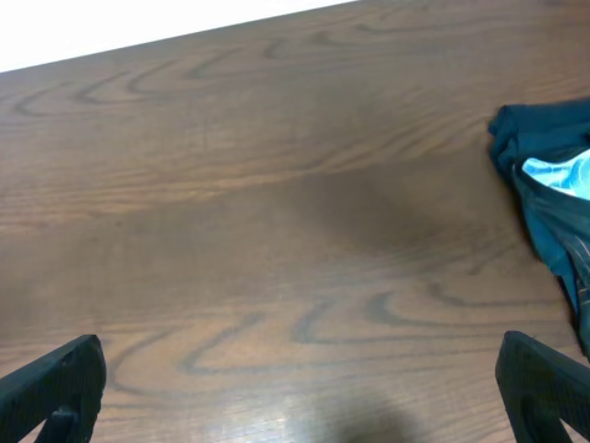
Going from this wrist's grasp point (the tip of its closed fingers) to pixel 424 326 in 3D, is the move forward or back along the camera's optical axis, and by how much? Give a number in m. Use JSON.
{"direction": "forward", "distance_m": 0.367}

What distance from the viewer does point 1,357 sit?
50.2cm

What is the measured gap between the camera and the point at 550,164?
427mm

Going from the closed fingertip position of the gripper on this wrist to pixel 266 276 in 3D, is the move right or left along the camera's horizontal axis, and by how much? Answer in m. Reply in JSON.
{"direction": "left", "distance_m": 0.037}

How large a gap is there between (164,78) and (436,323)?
0.577 metres

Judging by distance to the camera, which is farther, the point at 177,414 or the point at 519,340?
the point at 177,414

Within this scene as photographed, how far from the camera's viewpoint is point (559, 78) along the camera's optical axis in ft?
1.944

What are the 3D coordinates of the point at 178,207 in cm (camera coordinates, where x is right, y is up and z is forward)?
(-16.5, 2.0, 56.8)

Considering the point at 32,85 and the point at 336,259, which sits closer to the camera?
the point at 336,259

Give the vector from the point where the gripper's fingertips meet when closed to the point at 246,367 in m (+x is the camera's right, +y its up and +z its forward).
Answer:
(-0.057, -0.135, 0.370)

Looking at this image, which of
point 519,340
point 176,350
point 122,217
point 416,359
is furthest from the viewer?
point 122,217

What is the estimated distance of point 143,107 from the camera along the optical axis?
2.158ft

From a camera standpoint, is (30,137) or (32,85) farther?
(32,85)

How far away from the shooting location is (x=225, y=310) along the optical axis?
497 millimetres

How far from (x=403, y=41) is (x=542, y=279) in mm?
431

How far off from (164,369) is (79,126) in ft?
1.408

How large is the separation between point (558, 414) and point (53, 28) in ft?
2.754

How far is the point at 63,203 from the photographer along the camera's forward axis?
593mm

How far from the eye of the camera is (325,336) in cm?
46.9

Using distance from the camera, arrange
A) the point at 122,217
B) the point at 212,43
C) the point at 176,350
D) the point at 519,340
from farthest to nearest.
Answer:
the point at 212,43
the point at 122,217
the point at 176,350
the point at 519,340

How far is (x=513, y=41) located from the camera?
0.633 meters

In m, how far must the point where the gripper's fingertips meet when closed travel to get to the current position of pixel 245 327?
0.405

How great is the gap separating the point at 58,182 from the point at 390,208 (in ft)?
1.634

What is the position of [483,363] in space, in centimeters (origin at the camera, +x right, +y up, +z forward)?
(20.9, -15.7, 43.8)

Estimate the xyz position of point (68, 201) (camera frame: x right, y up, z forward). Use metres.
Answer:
(-0.338, 0.030, 0.593)

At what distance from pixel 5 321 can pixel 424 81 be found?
0.686 m

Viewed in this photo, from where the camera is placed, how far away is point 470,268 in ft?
1.591
